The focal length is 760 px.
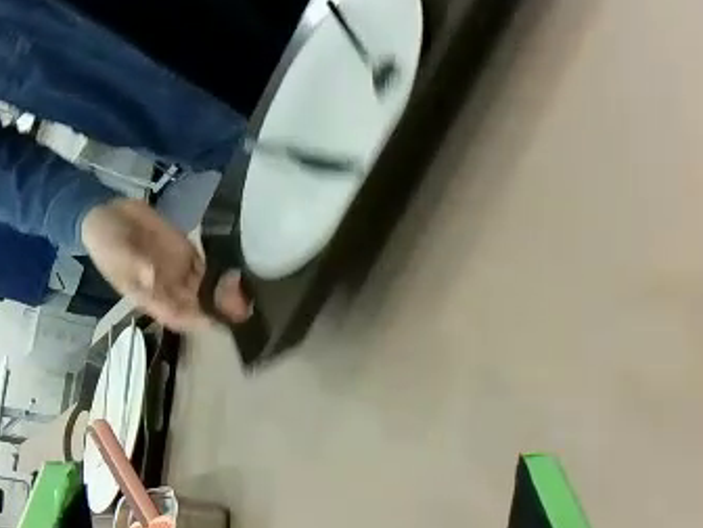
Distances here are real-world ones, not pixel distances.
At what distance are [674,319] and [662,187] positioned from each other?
0.226 feet

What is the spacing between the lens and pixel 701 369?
1.013ft

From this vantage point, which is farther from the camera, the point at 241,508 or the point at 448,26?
the point at 241,508

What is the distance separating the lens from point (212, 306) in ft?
2.098

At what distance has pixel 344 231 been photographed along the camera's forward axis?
0.549 meters

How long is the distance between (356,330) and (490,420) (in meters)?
0.169

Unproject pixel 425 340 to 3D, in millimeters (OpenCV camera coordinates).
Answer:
(48, 49, 489)

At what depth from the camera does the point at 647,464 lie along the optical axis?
31.9 cm

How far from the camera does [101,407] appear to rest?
1.046m

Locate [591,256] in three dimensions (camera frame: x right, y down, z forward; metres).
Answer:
(0.126, -0.004, 0.386)

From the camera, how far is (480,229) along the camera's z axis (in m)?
0.472

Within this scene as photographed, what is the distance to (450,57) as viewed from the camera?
1.652ft

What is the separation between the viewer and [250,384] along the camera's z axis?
694 millimetres

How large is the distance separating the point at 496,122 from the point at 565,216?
104 millimetres

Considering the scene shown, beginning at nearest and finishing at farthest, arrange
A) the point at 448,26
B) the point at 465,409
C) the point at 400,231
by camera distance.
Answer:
the point at 465,409
the point at 448,26
the point at 400,231

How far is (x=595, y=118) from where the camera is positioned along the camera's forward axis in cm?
41.1

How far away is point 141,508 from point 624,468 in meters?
0.476

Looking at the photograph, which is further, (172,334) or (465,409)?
(172,334)

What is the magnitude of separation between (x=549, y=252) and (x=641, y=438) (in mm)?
125

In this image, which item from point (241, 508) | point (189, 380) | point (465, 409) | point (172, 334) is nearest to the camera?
point (465, 409)

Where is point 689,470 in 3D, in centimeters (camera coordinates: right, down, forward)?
(14.7, 8.8, 29.9)

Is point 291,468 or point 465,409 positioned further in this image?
point 291,468

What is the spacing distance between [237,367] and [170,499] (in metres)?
0.146
